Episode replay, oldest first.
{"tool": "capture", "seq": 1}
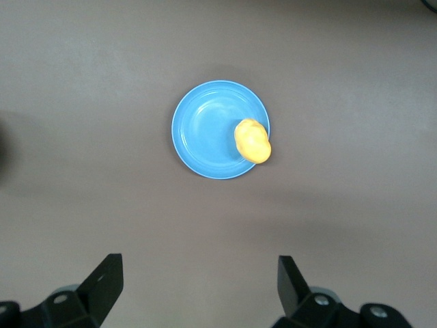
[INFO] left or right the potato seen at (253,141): Right
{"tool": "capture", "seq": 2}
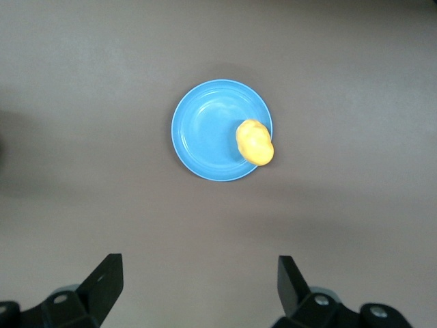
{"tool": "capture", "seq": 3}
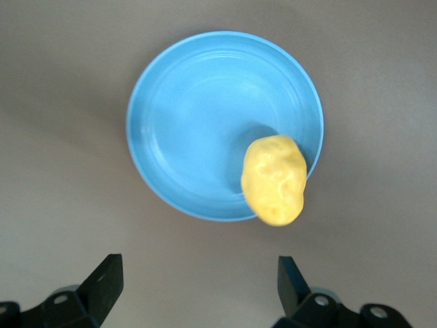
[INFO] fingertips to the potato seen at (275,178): 6.3 centimetres to the right, 3.7 centimetres up, 8.7 centimetres forward
